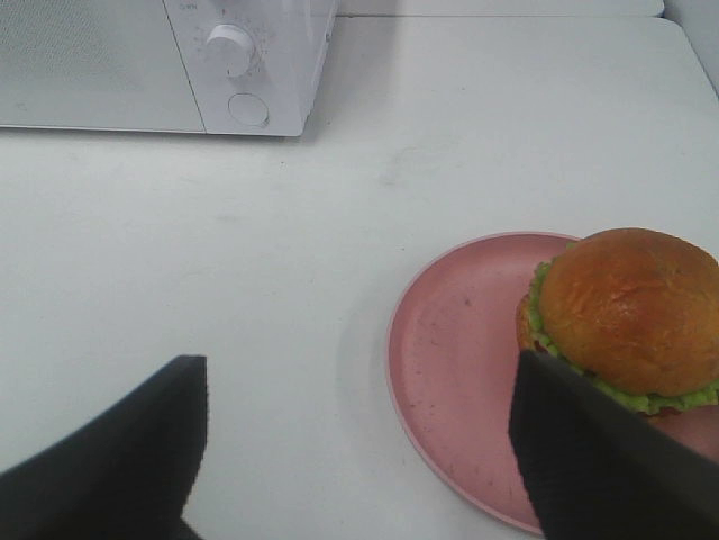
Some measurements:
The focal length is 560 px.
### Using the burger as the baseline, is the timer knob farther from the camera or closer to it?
farther

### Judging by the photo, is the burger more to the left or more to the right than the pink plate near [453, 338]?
right

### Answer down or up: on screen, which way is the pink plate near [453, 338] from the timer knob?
down

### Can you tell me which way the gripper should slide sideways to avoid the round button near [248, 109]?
right

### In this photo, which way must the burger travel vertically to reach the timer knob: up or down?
up

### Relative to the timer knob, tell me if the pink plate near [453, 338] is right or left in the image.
right

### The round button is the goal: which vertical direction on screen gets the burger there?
up

